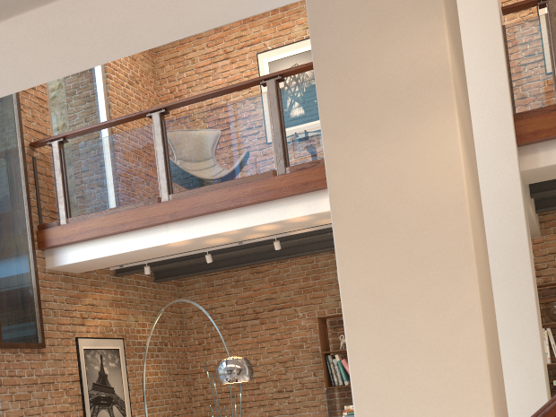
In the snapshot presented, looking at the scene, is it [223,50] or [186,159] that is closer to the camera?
[186,159]

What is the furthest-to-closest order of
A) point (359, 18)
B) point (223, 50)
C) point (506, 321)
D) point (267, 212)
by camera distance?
point (223, 50) > point (267, 212) > point (506, 321) > point (359, 18)

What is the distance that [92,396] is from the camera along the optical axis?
26.3 feet

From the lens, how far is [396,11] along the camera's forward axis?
275cm

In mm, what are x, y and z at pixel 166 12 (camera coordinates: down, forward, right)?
(-716, 3085, -419)

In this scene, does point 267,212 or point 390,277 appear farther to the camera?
point 267,212

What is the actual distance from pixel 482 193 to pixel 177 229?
275 centimetres

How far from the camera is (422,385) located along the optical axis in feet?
8.22

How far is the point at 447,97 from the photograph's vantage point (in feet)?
8.67

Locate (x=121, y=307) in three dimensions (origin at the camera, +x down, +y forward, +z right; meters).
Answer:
(1.13, 8.98, -1.82)

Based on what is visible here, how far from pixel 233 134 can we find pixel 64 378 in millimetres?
2953

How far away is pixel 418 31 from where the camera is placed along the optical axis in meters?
2.71

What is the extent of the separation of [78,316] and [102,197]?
1373 millimetres

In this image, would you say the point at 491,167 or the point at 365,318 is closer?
the point at 365,318

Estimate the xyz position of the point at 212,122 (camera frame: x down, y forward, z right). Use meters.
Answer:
(-0.76, 7.35, -0.60)

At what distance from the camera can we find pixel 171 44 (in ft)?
36.4

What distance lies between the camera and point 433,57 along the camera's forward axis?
2.68m

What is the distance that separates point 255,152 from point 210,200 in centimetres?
57

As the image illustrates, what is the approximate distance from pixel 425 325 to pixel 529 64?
440 cm

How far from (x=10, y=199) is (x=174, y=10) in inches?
195

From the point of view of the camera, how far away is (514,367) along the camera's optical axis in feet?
19.5

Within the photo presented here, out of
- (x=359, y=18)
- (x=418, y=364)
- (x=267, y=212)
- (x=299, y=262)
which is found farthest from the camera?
(x=299, y=262)

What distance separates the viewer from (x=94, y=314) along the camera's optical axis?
27.6 ft
